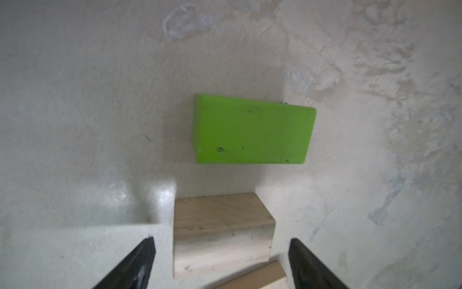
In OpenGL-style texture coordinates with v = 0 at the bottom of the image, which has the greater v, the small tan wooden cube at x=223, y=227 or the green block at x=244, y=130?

The green block.

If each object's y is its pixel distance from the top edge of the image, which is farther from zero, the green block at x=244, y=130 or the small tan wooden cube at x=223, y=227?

The small tan wooden cube.

